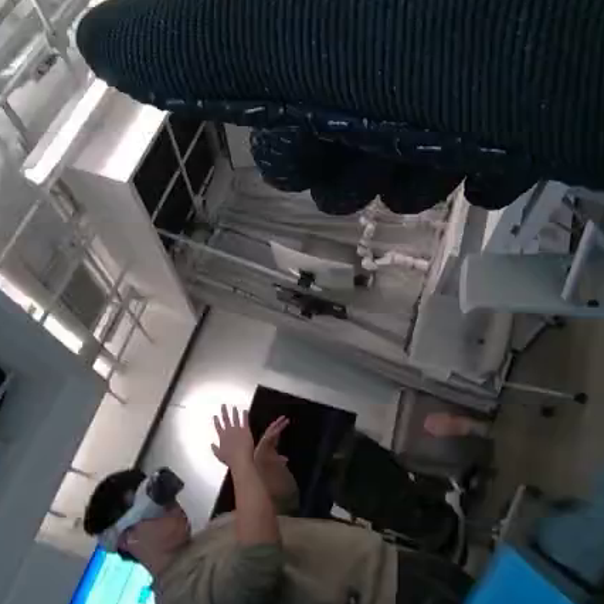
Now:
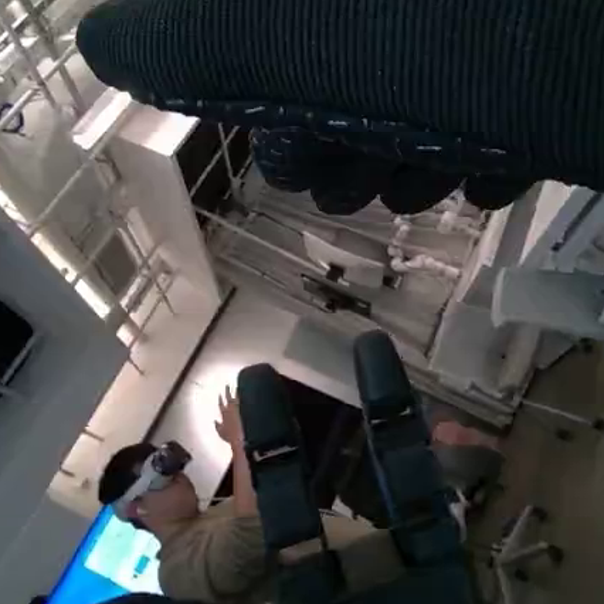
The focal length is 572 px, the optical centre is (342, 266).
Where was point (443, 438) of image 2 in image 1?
[432, 430]
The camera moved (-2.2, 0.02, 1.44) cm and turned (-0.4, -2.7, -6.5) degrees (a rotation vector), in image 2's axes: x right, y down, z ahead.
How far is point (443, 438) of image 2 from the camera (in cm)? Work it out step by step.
Match in image 1: (432, 430)
Lens distortion: small
Without the rotation = (432, 430) rotated by (0.4, 2.7, 6.5) degrees = (440, 438)
Parallax in x = 440 - 443 = -3 px, too small to triangulate
Depth ≈ 435.3 cm
